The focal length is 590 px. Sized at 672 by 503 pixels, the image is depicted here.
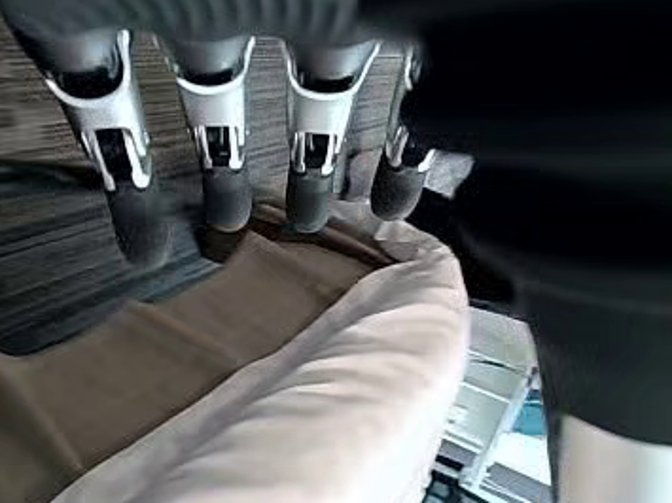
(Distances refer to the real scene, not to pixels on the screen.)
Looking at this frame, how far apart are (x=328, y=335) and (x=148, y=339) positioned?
222 millimetres

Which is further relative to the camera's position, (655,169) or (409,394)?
(409,394)

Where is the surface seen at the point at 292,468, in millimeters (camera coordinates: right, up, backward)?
(-38, -186, -487)

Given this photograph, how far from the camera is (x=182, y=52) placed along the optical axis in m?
0.124

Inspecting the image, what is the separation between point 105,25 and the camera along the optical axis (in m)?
0.093

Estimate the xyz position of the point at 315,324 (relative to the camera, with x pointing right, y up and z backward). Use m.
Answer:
(-0.028, -0.097, -0.777)

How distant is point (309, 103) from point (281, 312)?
64.6 cm

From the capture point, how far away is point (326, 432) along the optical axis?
536mm

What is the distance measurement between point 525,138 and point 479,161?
1.1cm

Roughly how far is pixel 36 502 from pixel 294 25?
462mm

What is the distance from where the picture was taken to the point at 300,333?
73.9 centimetres

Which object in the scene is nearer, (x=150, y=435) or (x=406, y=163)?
(x=406, y=163)

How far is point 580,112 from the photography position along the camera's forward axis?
68 mm

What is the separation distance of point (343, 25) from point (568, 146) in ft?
0.108

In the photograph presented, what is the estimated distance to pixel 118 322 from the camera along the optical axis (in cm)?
67.7

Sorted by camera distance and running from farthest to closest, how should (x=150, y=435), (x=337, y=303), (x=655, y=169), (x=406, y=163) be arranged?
(x=337, y=303), (x=150, y=435), (x=406, y=163), (x=655, y=169)

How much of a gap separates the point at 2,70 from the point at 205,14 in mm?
822

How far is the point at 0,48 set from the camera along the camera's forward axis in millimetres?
769

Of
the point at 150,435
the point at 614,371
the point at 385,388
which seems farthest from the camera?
the point at 385,388

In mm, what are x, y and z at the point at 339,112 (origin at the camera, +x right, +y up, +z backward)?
(1, 34, -155)

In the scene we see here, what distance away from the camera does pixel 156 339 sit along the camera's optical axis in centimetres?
65.7

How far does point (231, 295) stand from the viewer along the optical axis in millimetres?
793

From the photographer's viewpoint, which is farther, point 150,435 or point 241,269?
point 241,269
